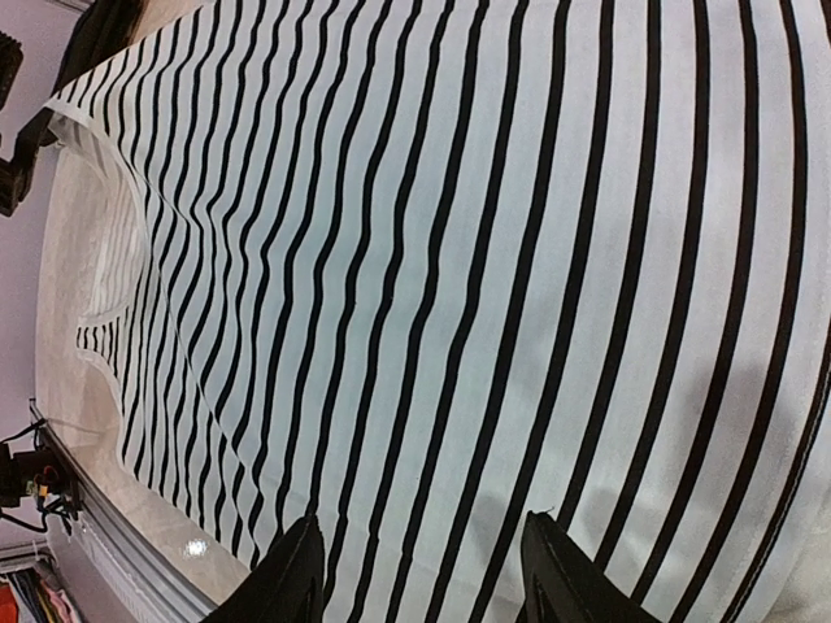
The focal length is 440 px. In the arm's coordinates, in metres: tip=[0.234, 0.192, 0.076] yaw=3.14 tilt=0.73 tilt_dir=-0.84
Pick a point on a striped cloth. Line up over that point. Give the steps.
Striped cloth: pixel (481, 260)
Spot straight below the gripper: (516, 468)
Gap right in the image ~ -0.011 m
Gap up in the image ~ 0.076 m
Image right, in the arm's axes = (cos(yaw), sin(yaw)) = (cos(3.14), sin(3.14)) = (-1.000, 0.002)
Image up, in the arm's axes = (-sin(yaw), cos(yaw)) = (-0.002, -1.000)
Move = gap right * image right + gap up * image up = -0.011 * (-1.000, 0.002) + 0.076 * (-0.002, -1.000) = (0.011, -0.076) m
New position = tip + move = (0.234, 0.192) + (0.011, -0.076) = (0.245, 0.116) m
Distance to move = sqrt(0.011**2 + (-0.076)**2) = 0.077 m
Already lined up (within 0.02 m)? 0.077 >= 0.02, so no
